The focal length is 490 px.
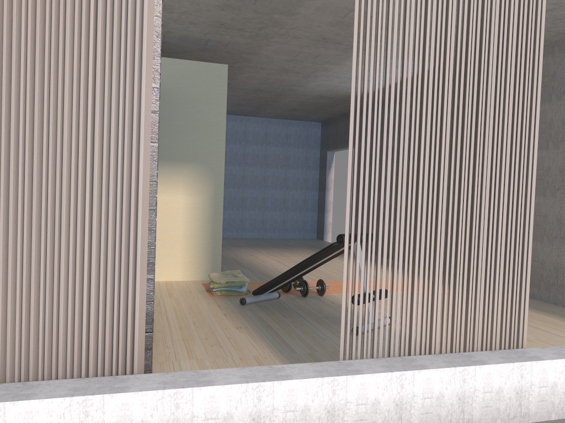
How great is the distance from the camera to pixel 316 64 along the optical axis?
21.2 ft

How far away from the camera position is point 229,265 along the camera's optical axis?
695 centimetres

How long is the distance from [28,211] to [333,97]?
23.6 ft

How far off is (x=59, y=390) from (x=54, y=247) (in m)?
0.55

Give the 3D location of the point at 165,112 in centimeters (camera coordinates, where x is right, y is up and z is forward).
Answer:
(-131, 112, 548)

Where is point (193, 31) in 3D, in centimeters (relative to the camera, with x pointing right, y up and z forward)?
(-96, 195, 529)

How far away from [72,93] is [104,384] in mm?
1174

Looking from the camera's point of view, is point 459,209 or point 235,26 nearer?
point 459,209

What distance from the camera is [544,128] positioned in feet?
17.3

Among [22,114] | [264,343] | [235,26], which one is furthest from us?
[235,26]

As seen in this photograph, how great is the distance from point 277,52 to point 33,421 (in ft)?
16.5

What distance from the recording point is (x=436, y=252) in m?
2.48

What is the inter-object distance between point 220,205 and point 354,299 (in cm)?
354

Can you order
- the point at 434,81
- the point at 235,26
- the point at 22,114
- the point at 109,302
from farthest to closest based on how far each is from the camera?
1. the point at 235,26
2. the point at 434,81
3. the point at 109,302
4. the point at 22,114

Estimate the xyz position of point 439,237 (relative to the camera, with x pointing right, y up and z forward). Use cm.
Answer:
(79, -13, 248)

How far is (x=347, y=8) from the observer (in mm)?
4483

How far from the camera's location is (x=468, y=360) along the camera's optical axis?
2.40 m

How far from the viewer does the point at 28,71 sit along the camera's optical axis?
75.0 inches

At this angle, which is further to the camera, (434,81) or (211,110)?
(211,110)

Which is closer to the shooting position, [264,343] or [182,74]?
[264,343]

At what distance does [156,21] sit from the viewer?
2.52 m

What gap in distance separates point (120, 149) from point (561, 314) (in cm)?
440

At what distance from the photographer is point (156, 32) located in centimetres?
253
